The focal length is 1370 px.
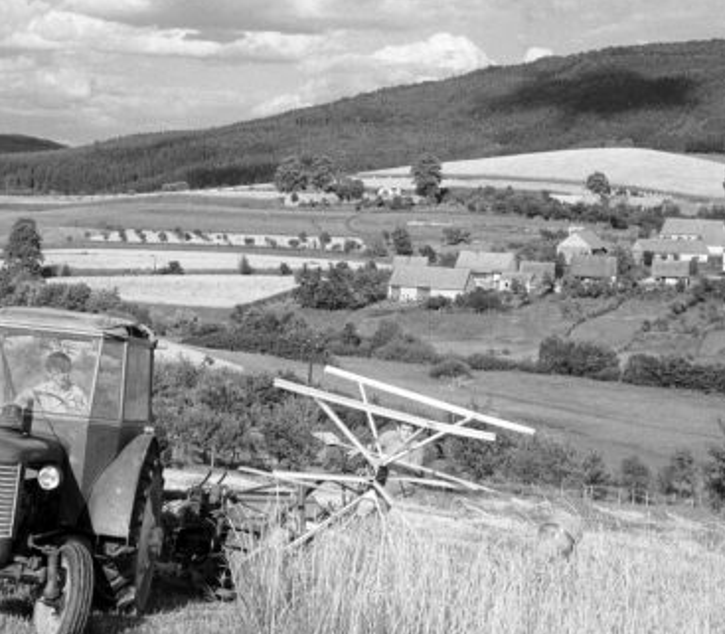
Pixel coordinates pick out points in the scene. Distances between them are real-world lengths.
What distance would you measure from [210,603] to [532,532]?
7.01 meters

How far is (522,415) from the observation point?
55.6 meters

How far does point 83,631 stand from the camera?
9789 millimetres

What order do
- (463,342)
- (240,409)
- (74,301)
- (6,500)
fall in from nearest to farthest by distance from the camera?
(6,500) < (240,409) < (74,301) < (463,342)

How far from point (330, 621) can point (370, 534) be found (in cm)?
237

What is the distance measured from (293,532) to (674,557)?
4.23 m

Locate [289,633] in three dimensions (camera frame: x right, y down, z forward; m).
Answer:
(-0.54, 2.32, 10.15)

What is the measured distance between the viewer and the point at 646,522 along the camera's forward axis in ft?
86.0

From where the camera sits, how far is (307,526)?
13.0 m

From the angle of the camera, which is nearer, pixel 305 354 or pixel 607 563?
pixel 607 563

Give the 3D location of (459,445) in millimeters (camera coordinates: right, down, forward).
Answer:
(2884, 3828, 41188)

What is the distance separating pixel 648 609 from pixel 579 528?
412cm

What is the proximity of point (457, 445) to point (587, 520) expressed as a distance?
19351mm

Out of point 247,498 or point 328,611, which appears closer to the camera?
point 328,611

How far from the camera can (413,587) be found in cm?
974

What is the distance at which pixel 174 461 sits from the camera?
26.5m

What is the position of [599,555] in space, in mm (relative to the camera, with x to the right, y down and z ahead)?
(1993, 2009, 11679)

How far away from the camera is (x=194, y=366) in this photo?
1733 inches

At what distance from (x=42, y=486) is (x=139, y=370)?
1.77 meters

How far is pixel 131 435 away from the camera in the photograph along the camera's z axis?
38.1 ft

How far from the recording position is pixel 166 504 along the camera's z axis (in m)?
13.9

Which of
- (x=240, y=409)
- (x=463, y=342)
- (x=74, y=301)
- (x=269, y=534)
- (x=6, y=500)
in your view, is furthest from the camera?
(x=463, y=342)

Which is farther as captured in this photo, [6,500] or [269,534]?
[269,534]
